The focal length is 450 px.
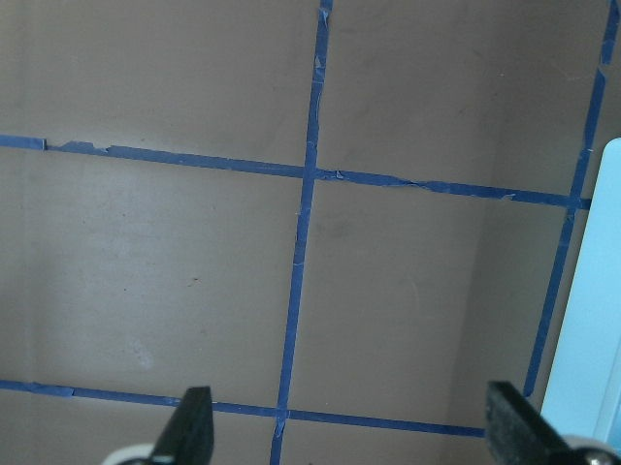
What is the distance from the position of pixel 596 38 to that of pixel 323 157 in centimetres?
24.9

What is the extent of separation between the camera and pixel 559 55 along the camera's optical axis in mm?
376

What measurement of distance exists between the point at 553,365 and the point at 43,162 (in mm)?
506

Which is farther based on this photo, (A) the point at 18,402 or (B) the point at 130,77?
(A) the point at 18,402

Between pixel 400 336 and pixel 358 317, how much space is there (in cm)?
4.5

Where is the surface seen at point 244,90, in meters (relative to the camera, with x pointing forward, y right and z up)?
(0.383, -0.062, 0.119)

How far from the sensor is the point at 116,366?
1.431ft

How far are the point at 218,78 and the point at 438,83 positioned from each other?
0.612ft

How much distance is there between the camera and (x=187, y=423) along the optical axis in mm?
121

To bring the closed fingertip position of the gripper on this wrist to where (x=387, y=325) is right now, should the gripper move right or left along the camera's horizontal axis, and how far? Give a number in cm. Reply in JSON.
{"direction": "right", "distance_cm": 5.7}

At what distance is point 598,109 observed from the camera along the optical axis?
385 mm

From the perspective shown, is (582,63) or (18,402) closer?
(582,63)

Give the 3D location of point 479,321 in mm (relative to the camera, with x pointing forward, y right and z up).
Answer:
(425, 155, -87)

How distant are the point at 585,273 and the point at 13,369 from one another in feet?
1.79

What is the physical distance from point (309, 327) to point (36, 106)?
1.025 ft

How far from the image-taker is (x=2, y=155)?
0.40m

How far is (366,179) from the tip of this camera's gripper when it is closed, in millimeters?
263

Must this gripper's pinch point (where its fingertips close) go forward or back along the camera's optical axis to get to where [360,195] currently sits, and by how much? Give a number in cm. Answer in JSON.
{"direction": "forward", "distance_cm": 24.1}

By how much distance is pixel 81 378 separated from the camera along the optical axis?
43.9 centimetres

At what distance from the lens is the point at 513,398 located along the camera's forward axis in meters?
0.13

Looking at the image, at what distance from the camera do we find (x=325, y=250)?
0.41 metres

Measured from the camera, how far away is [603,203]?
1.252 feet

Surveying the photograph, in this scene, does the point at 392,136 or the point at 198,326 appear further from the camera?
the point at 198,326

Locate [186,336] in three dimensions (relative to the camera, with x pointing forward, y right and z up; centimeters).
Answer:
(42.9, -12.4, -10.3)

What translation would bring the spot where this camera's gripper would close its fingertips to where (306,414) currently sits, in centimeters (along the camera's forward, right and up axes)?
(28.6, -2.1, -12.4)
